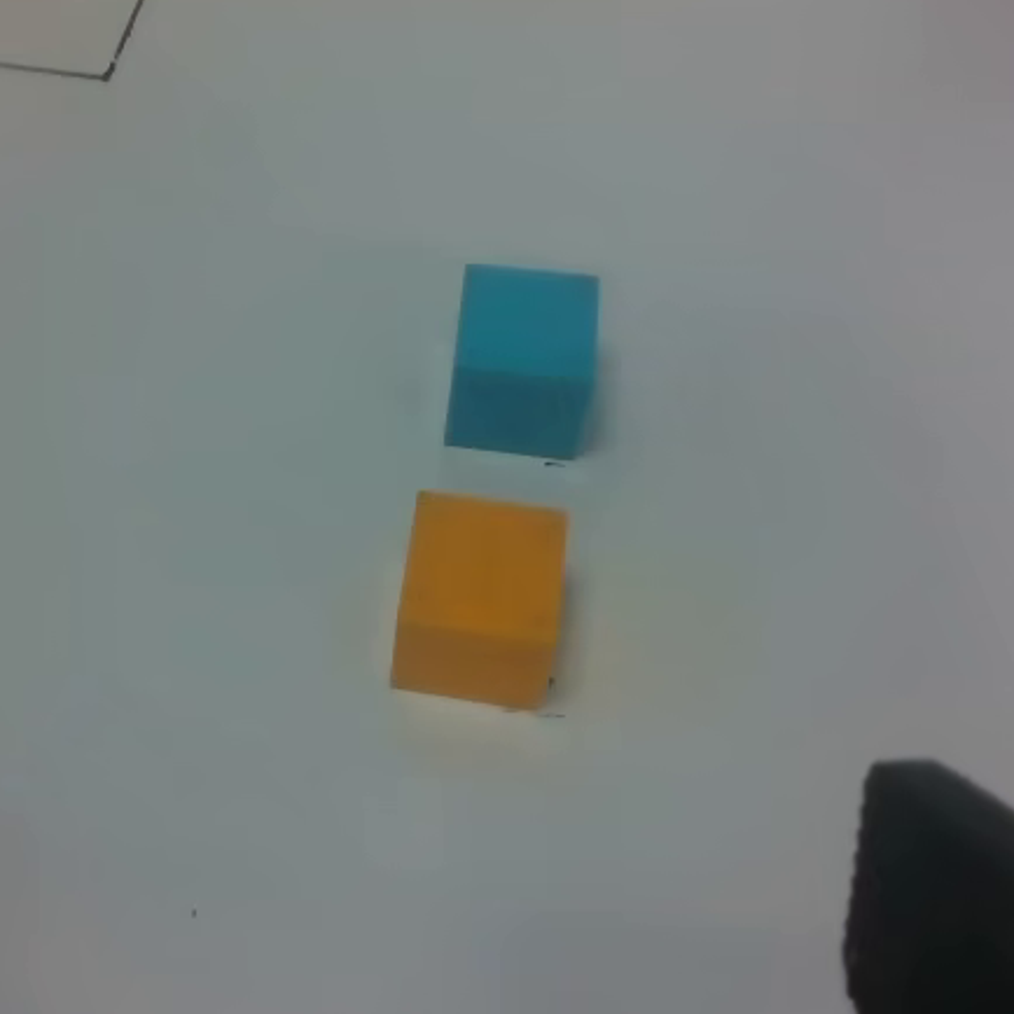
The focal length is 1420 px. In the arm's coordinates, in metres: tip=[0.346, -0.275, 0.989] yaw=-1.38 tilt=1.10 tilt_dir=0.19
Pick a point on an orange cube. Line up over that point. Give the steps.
Orange cube: pixel (480, 594)
Going straight down, the gripper lands: below the image
Error right in the image ~ 0.042 m
Error up in the image ~ 0.152 m
Image right, in the arm's axes = (cos(yaw), sin(yaw)) = (cos(-1.38), sin(-1.38)) = (0.190, -0.982)
Image up, in the arm's axes = (-sin(yaw), cos(yaw)) = (0.982, 0.190)
Move = error right * image right + error up * image up = 0.042 * (0.190, -0.982) + 0.152 * (0.982, 0.190) = (0.157, -0.012) m
Target = tip + move = (0.346, -0.275) + (0.157, -0.012) = (0.503, -0.287) m
Distance to move = sqrt(0.157**2 + (-0.012)**2) = 0.157 m
Lined up already (within 0.02 m)? 0.157 >= 0.02, so no
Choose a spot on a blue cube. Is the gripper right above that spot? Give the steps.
Blue cube: pixel (524, 356)
Going straight down, the gripper lands: below the image
Error right in the image ~ 0.060 m
Error up in the image ~ 0.228 m
Image right, in the arm's axes = (cos(yaw), sin(yaw)) = (cos(-1.38), sin(-1.38)) = (0.190, -0.982)
Image up, in the arm's axes = (-sin(yaw), cos(yaw)) = (0.982, 0.190)
Move = error right * image right + error up * image up = 0.060 * (0.190, -0.982) + 0.228 * (0.982, 0.190) = (0.235, -0.016) m
Target = tip + move = (0.346, -0.275) + (0.235, -0.016) = (0.581, -0.291) m
Distance to move = sqrt(0.235**2 + (-0.016)**2) = 0.236 m
Lined up (within 0.02 m)? 0.236 >= 0.02, so no
